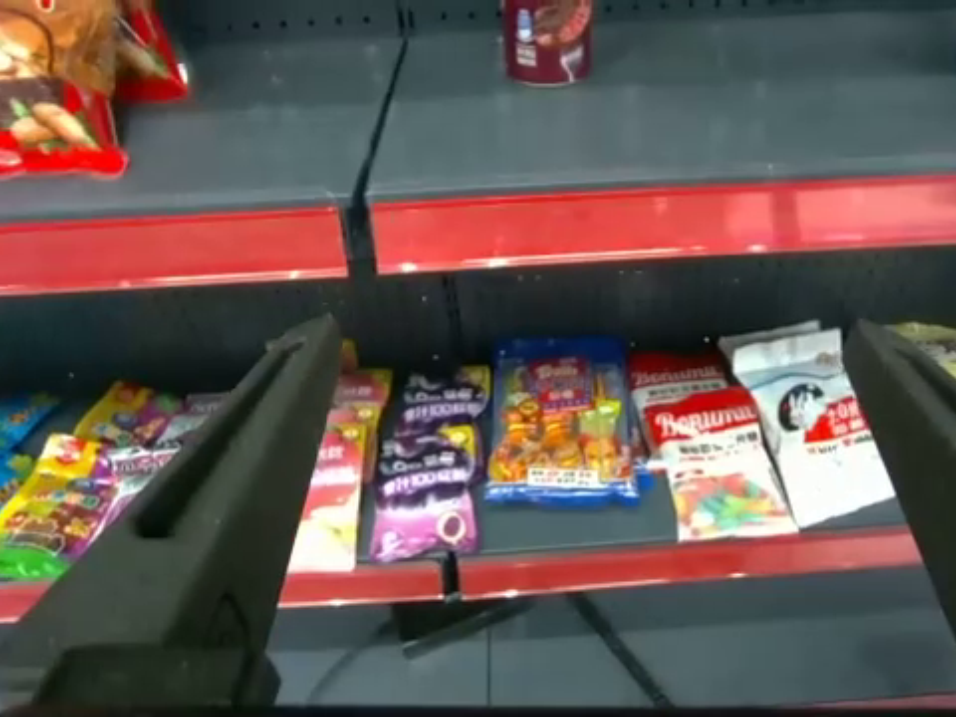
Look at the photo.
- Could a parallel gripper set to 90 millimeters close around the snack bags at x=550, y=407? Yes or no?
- no
